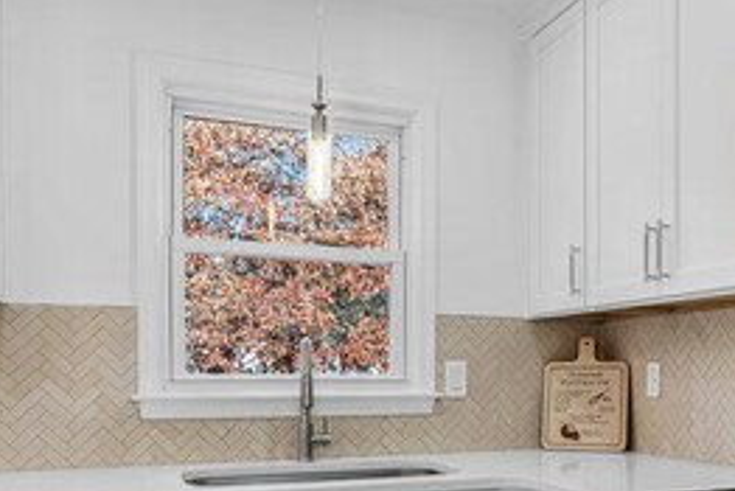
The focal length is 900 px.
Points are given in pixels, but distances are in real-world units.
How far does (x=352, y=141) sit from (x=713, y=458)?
1622 millimetres

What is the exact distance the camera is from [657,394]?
9.39 ft

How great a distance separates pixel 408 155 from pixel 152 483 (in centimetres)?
145

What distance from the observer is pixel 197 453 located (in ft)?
9.30

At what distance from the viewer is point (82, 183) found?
9.45 ft

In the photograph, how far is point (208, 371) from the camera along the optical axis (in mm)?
2973

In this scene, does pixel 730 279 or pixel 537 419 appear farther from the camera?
pixel 537 419

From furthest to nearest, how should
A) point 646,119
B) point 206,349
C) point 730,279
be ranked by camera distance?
1. point 206,349
2. point 646,119
3. point 730,279

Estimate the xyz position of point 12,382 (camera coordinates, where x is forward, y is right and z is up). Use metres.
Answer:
(2.71, -1.00, -0.41)

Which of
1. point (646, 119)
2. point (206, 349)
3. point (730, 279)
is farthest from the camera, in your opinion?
point (206, 349)

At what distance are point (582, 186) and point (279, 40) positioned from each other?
110 cm

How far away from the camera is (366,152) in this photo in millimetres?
3257

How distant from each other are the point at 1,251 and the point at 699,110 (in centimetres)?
191

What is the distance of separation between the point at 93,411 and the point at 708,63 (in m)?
1.98

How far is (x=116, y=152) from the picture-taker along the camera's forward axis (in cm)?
292

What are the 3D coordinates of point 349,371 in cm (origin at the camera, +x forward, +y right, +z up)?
(309, -5, -44)

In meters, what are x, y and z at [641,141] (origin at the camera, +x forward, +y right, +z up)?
(2.54, 0.78, 0.29)

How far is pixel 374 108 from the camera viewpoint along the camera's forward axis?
10.4 feet

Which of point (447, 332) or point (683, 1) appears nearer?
point (683, 1)

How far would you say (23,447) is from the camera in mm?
2686

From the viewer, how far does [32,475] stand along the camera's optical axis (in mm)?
2607

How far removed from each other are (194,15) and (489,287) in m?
1.30
